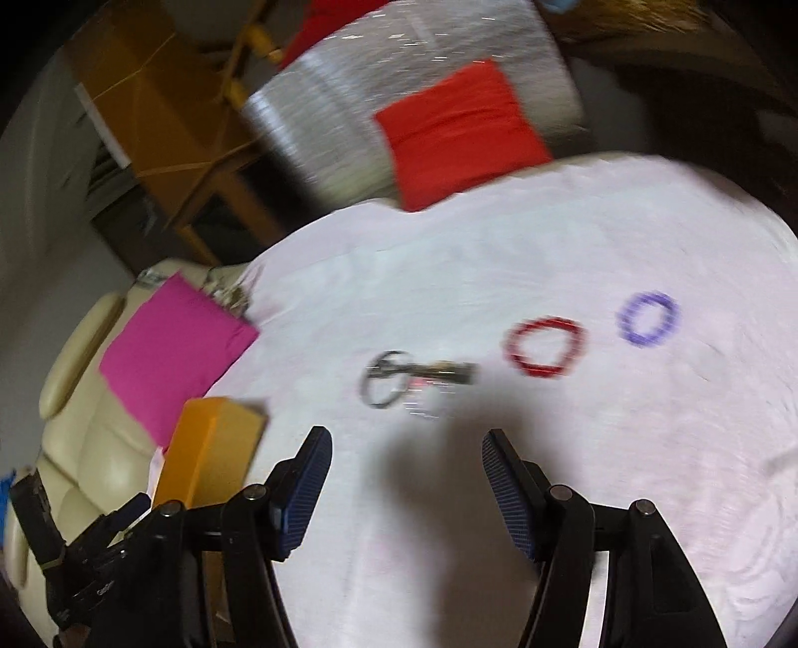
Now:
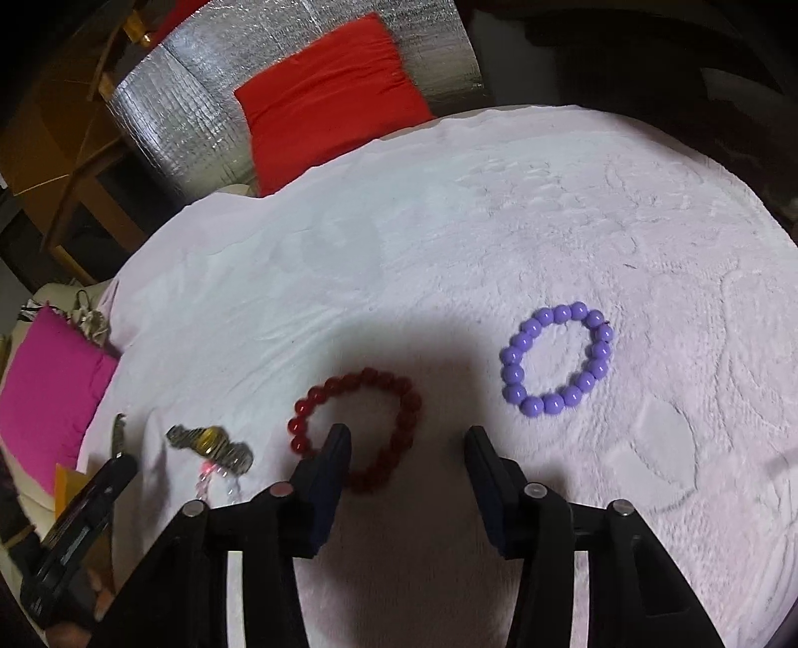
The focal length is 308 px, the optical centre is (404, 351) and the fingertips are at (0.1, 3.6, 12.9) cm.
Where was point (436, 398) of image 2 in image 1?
[592, 335]
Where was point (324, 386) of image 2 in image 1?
[530, 324]
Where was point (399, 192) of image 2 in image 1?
[547, 222]
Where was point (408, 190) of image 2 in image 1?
[554, 221]
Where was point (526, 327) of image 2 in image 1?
[636, 305]
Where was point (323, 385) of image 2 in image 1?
[530, 323]
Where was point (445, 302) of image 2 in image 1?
[591, 290]
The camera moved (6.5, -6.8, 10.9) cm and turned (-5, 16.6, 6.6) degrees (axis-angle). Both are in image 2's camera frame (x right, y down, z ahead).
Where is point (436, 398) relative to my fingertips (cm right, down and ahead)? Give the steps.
In image 1: (592, 335)
Lens distortion: large, but it mostly cancels out here
Without the rotation = (592, 335) rotated by (5, -16.6, -6.6) degrees = (483, 297)
Parallax in y = 297 - 398 = -101 px
Pixels from centre = 297 - 351 = -54 px
Depth = (focal length * move down - pixels from centre * move ahead) / parallax = (308 * (-6.8) - (-54) * 10.9) / (-101) = (-2094.4 - (-588.6)) / (-101) = -1505.8 / (-101) = 14.9 cm
Right of the camera = (x - centre x) * depth / focal length = (436 - 404) * 14.9 / 308 = 1.5 cm
Down from the camera = (y - centre y) * depth / focal length = (398 - 351) * 14.9 / 308 = 2.3 cm
Offset = (right, down, depth) - fingertips = (1.5, 2.3, 14.9) - (0.1, 3.6, 12.9) = (1.4, -1.3, 2.0) cm
Would the fingertips close on that exact spot? no
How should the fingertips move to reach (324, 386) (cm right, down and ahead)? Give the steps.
In image 1: (530, 324)
Lens distortion: too large to triangulate
Depth by eye: about 15.3 cm
Right of the camera = (x - centre x) * depth / focal length = (324 - 404) * 15.3 / 308 = -4.0 cm
Down from the camera = (y - centre y) * depth / focal length = (386 - 351) * 15.3 / 308 = 1.7 cm
Offset = (right, down, depth) - fingertips = (-4.0, 1.7, 15.3) - (0.1, 3.6, 12.9) = (-4.1, -1.9, 2.4) cm
Would the fingertips close on that exact spot? no
